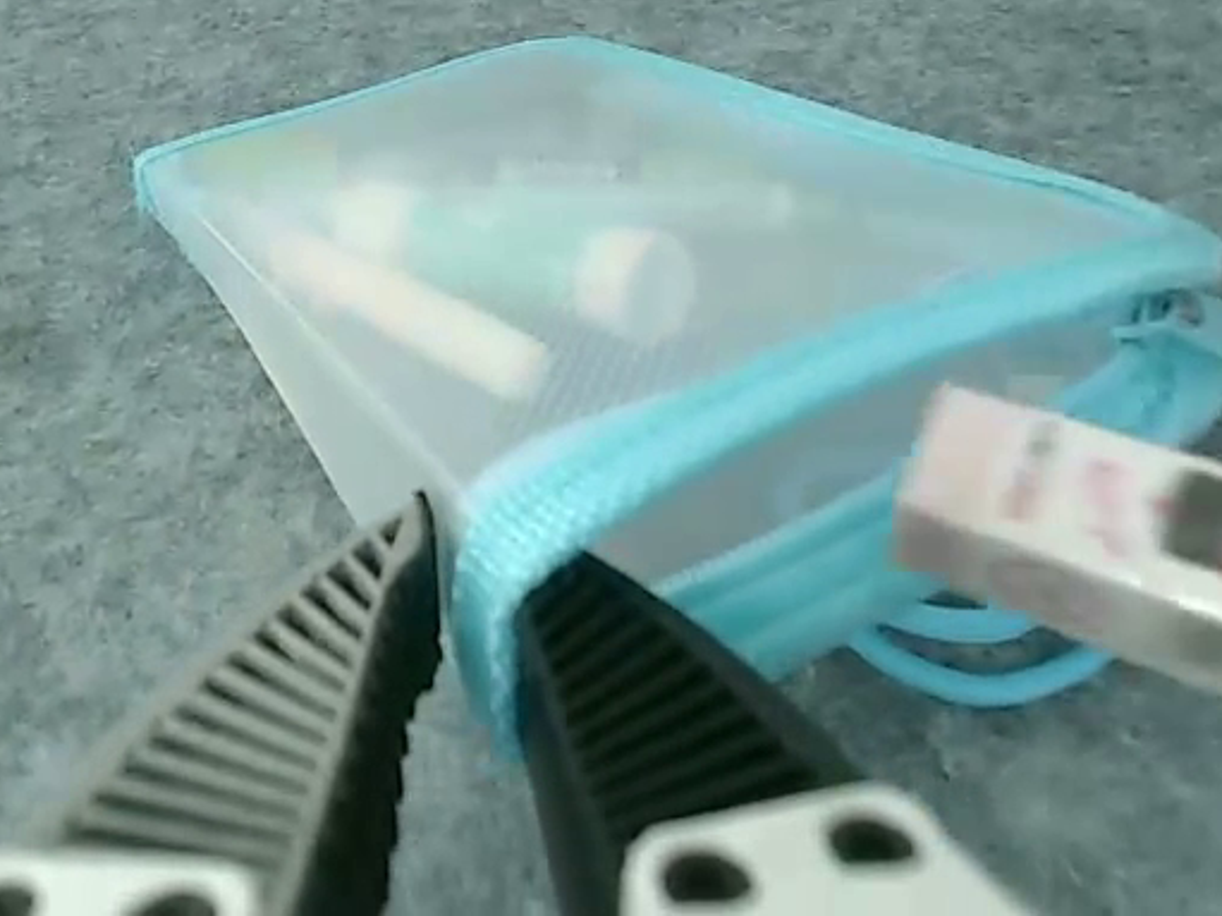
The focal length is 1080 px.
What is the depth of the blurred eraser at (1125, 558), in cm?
10.4
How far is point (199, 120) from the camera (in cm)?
31.5
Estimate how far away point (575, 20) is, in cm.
32.9
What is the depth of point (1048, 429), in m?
0.108
